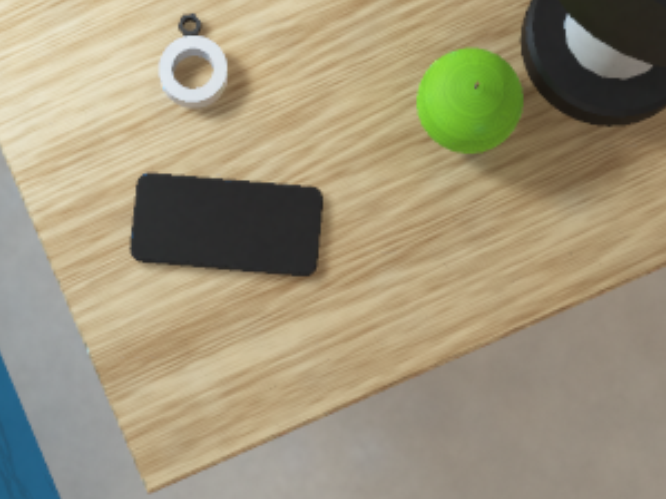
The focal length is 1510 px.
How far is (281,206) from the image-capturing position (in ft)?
3.731

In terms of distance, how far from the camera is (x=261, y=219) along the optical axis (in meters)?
1.135

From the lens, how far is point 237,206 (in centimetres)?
113.6

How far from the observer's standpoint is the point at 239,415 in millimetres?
1116

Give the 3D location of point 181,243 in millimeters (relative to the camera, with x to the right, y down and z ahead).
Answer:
(-114, -4, 1129)

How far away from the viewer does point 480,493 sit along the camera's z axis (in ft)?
6.434

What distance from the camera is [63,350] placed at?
1.975 metres

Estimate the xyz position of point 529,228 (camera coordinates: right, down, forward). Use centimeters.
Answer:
(14.6, -1.5, 114.9)

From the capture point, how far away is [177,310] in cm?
112.8

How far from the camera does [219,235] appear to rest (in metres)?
1.132
